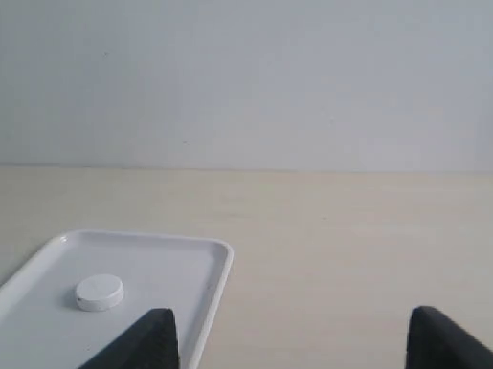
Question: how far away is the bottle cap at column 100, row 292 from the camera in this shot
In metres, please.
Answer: 0.419 m

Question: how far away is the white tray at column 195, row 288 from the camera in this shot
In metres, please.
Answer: 0.450 m

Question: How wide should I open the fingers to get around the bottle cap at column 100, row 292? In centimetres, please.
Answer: 4.1 cm

